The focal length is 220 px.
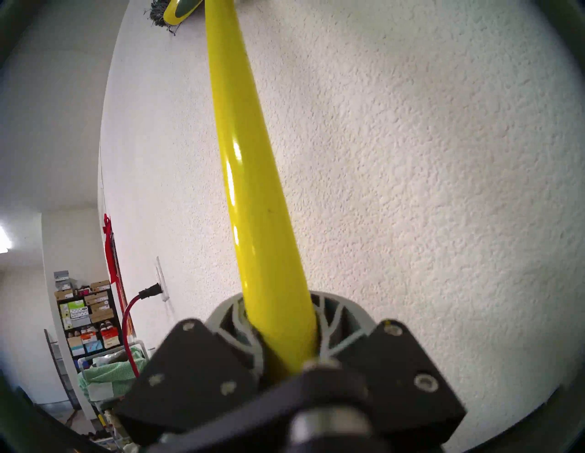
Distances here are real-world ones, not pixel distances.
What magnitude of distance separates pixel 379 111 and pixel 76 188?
387.7 centimetres

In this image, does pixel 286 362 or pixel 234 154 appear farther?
pixel 234 154

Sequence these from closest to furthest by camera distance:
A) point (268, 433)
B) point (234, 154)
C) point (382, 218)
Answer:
point (268, 433), point (234, 154), point (382, 218)

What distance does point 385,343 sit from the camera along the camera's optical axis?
0.222ft

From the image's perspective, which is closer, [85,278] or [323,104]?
[323,104]

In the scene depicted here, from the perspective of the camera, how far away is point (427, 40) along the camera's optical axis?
11.4cm

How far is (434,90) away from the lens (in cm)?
11.9

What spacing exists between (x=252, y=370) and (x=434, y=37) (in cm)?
19.7

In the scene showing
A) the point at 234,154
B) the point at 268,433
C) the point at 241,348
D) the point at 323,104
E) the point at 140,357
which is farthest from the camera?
the point at 140,357

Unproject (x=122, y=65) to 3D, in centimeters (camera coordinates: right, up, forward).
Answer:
(-85.4, 80.2, 92.8)

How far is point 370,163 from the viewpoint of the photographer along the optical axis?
0.154 metres

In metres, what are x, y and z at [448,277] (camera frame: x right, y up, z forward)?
(0.098, -0.034, 0.126)

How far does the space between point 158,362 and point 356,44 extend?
0.215 meters

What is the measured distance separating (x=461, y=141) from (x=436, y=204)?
1.53 inches

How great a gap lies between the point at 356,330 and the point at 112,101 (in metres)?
1.724

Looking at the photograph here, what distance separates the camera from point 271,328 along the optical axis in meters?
0.075

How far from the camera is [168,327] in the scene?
602mm

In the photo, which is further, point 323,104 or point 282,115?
point 282,115

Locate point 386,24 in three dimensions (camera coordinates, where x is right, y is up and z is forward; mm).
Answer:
(68, 139, 130)

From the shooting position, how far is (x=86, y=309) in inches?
89.14

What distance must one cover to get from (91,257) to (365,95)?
12.533 feet

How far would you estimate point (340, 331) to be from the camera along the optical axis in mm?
82

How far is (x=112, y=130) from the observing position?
3.790ft
